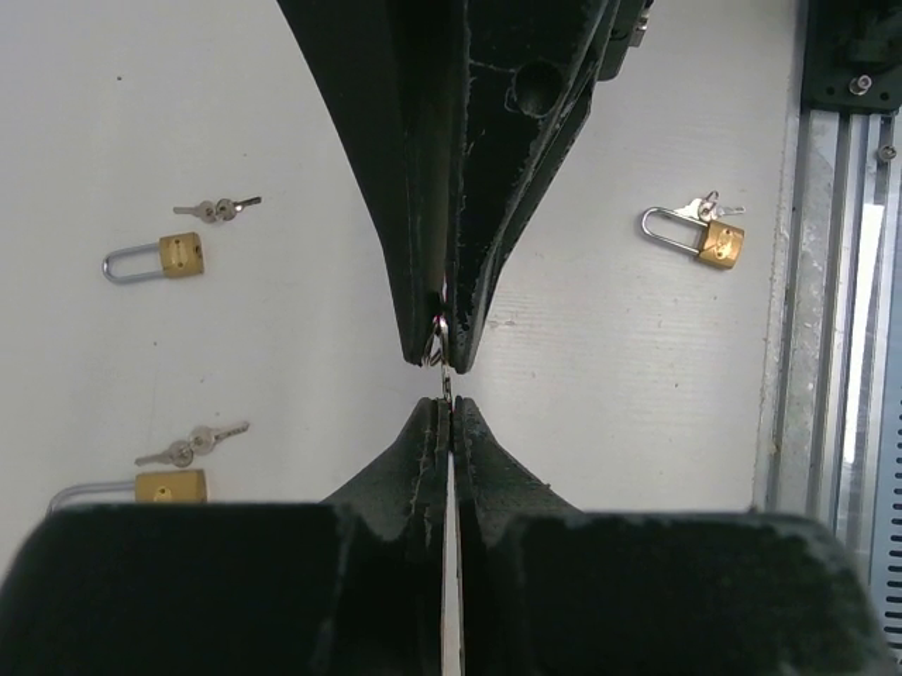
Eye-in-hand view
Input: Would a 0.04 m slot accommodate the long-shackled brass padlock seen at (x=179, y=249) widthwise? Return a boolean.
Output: true
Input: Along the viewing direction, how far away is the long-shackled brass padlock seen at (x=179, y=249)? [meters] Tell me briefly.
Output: It's 0.401 m away.
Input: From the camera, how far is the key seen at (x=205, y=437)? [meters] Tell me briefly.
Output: It's roughly 0.404 m from the lens.
